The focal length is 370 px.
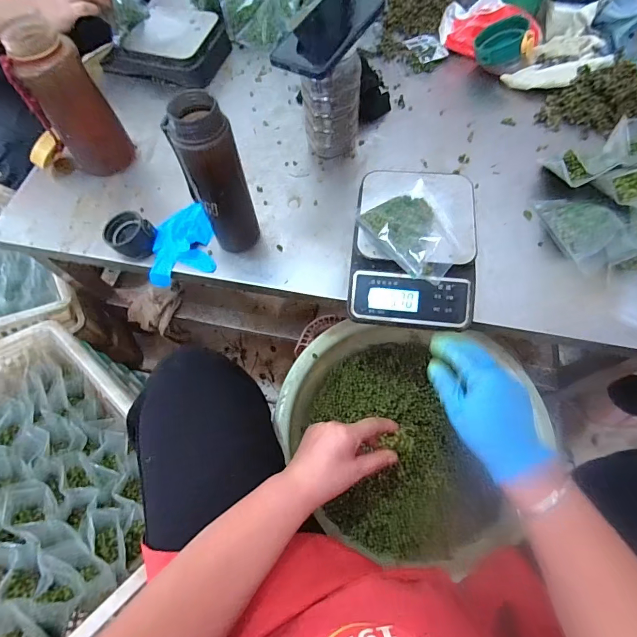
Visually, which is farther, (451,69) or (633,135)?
(451,69)

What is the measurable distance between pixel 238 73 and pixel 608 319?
0.733 meters

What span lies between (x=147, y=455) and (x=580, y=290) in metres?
0.559

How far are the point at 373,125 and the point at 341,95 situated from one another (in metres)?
0.126

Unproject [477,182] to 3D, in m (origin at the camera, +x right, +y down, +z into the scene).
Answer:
(0.240, -0.205, 0.560)

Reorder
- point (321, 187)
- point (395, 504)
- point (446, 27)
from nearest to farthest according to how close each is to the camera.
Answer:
1. point (395, 504)
2. point (321, 187)
3. point (446, 27)

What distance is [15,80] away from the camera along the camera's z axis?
18.53 inches

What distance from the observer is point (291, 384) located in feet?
1.867

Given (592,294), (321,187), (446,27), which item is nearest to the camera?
(592,294)

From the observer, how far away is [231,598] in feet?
1.032

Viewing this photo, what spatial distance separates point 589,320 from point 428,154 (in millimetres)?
336

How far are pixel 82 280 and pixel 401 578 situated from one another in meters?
0.761

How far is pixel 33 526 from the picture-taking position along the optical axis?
47.2cm

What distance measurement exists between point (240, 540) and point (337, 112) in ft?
1.772

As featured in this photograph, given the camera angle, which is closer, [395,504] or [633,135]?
[395,504]

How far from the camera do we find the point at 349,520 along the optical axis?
0.532 meters

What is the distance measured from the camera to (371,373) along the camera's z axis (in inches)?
23.96

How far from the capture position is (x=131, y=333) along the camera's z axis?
0.949 meters

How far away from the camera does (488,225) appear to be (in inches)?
20.74

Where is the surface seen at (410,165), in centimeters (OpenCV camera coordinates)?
(14.4, -23.8, 58.0)

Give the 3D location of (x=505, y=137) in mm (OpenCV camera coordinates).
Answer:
(301, -290, 599)

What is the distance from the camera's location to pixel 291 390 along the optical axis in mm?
567
